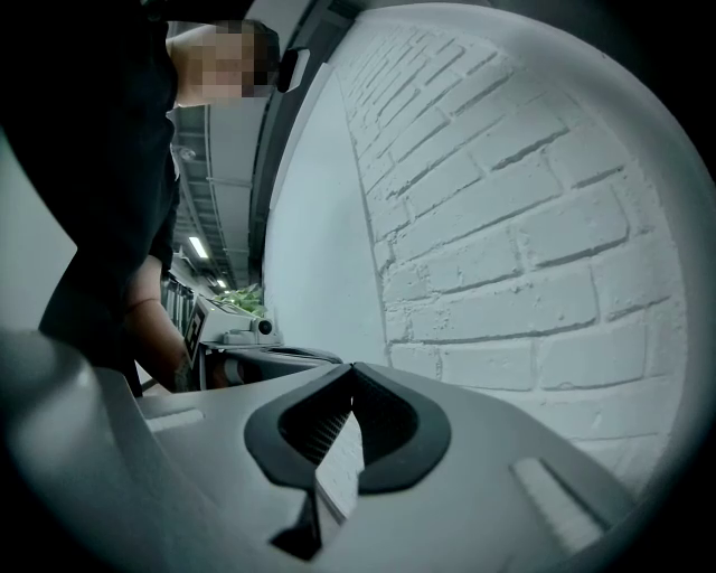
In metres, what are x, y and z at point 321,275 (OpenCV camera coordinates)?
(-0.117, -0.023, 0.528)

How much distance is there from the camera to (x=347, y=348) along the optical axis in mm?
396

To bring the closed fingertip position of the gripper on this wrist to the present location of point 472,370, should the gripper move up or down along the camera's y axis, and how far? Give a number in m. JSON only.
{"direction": "down", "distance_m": 0.054}

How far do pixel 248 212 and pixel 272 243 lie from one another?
65.8 cm

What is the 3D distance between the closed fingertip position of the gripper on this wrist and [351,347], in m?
0.290

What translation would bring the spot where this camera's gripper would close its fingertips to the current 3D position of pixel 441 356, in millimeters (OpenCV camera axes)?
(120, 47, 101)

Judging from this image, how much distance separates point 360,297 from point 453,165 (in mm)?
286

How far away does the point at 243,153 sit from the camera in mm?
1033

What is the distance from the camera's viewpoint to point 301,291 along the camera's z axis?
2.264 feet

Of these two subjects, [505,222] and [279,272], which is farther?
[279,272]

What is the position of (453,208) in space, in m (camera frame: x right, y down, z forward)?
(0.125, -0.098, 0.195)

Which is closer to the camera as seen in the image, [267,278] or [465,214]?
[465,214]

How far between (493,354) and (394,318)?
0.523 feet

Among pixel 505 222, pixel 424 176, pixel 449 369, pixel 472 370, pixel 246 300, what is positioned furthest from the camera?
pixel 246 300

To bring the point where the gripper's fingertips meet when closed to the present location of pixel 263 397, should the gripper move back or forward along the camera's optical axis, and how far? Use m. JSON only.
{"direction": "back", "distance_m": 0.048}

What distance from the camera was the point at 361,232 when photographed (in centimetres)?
36.1

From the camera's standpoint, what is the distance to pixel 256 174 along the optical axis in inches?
49.03

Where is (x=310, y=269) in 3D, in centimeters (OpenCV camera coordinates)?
(-17.7, -5.1, 60.9)

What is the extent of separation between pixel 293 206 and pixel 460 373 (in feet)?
3.206

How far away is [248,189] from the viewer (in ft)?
4.486

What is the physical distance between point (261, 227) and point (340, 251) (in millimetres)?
1972

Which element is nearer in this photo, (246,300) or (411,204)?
(411,204)

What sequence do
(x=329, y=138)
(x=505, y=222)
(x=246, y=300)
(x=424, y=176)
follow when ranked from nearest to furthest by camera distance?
1. (x=505, y=222)
2. (x=424, y=176)
3. (x=329, y=138)
4. (x=246, y=300)

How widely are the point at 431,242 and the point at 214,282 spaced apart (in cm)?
411.6

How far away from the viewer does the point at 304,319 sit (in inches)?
25.93

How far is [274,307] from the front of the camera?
4.174ft

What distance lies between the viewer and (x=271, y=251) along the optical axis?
1435 millimetres
